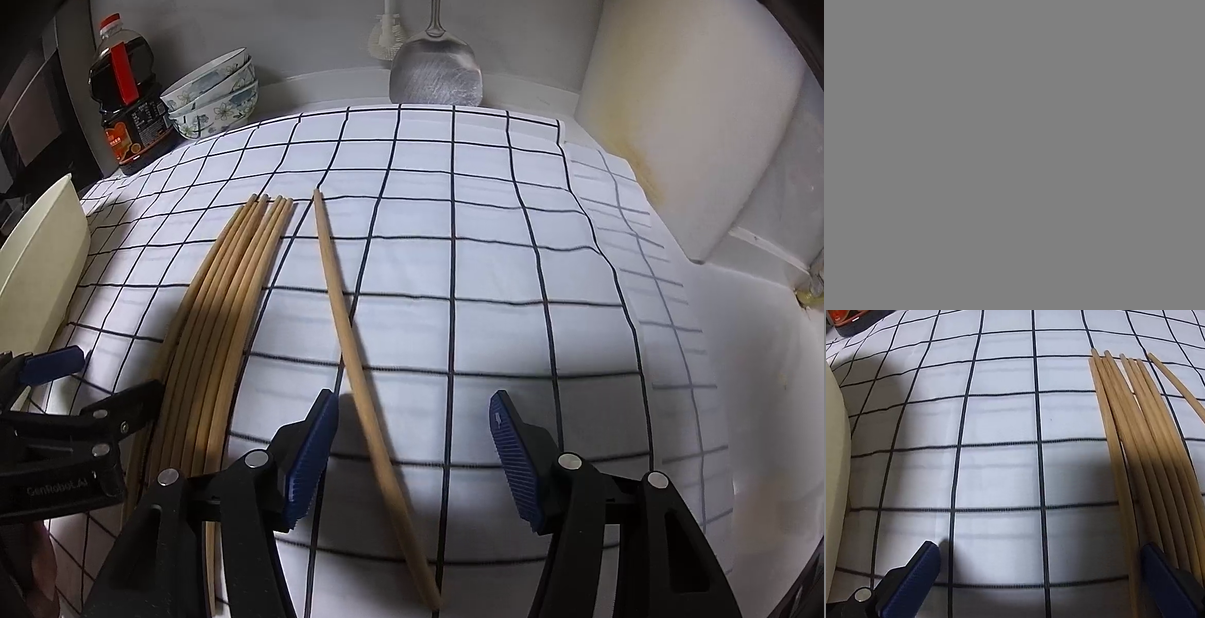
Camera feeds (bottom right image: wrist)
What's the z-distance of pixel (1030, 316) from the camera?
Depth: 196 mm.
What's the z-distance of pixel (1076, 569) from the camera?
Depth: 105 mm.
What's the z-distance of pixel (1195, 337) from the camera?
Depth: 182 mm.
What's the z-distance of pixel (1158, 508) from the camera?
Depth: 112 mm.
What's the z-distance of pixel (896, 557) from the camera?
Depth: 114 mm.
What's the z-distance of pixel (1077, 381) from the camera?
Depth: 159 mm.
